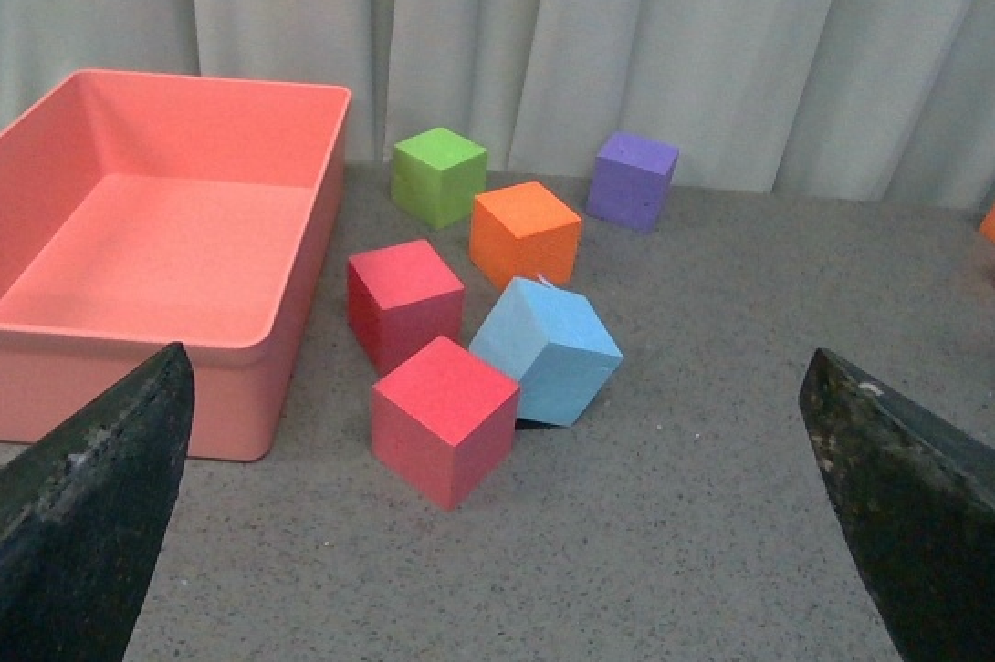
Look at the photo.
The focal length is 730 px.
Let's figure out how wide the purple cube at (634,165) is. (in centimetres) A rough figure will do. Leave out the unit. 6
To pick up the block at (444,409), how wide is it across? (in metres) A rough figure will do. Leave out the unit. 0.08
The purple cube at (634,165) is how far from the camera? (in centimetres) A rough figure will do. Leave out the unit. 63
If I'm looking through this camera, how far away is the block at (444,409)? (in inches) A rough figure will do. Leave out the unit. 15
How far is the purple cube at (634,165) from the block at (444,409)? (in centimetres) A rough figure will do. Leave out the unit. 33
